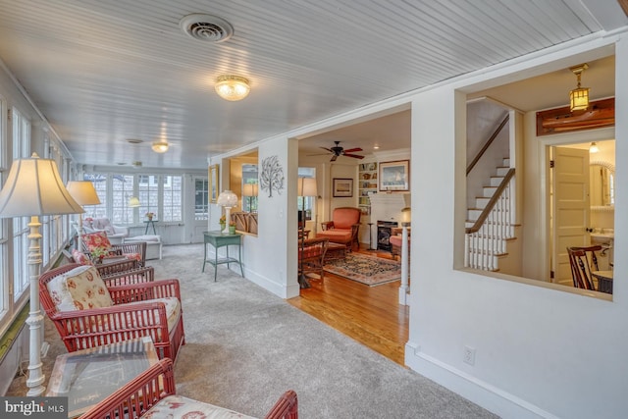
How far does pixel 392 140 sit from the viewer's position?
19.4 feet

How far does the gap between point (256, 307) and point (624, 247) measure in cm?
344

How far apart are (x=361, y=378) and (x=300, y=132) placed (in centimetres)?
281

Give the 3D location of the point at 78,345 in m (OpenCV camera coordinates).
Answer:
(-1.61, 0.93, 2.11)

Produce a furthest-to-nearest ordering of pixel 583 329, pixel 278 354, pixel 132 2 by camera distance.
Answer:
1. pixel 278 354
2. pixel 583 329
3. pixel 132 2

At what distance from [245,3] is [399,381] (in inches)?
102

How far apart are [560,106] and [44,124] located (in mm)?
5695

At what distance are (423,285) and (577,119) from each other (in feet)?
8.42

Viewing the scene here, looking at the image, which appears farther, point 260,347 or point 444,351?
point 260,347

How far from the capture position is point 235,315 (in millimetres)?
3633

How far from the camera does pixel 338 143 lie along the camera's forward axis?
6.07 metres

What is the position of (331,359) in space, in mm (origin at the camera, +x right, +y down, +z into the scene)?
(146, 1277, 2637)

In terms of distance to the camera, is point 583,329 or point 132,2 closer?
point 132,2

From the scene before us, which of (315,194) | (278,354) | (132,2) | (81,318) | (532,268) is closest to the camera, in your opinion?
(132,2)

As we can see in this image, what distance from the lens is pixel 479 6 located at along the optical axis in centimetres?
140

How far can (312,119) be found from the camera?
351 centimetres

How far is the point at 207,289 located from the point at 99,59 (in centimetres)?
347

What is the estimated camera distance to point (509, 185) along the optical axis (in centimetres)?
346

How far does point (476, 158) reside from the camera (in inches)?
148

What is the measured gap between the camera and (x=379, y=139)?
5809 millimetres

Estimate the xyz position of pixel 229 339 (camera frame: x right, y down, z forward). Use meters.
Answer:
(-0.83, 1.26, 3.02)

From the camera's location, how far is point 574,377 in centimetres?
170

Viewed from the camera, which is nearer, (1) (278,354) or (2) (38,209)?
(2) (38,209)
